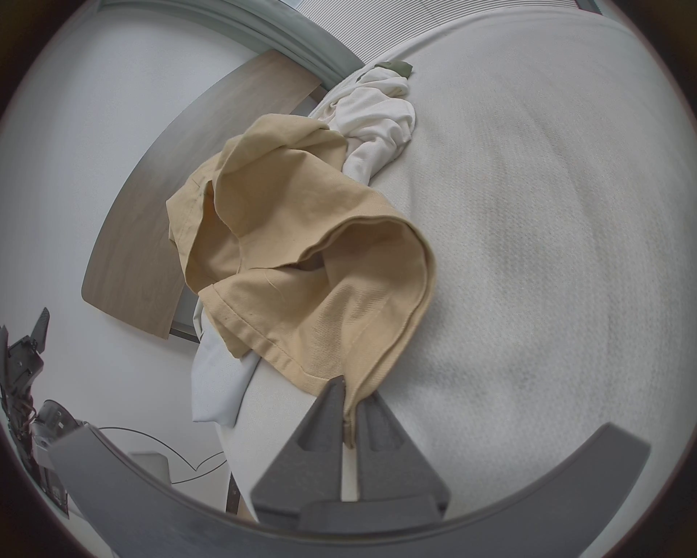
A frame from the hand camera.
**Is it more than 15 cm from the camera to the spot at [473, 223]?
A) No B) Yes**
A

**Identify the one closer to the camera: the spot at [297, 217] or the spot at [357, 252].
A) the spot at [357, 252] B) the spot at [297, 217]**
A

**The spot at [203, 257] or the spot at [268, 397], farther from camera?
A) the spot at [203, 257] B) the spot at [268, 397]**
A

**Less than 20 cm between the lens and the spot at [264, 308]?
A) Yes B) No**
A

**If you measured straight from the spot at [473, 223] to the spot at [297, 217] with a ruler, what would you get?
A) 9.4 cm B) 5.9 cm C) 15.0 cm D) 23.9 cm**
A

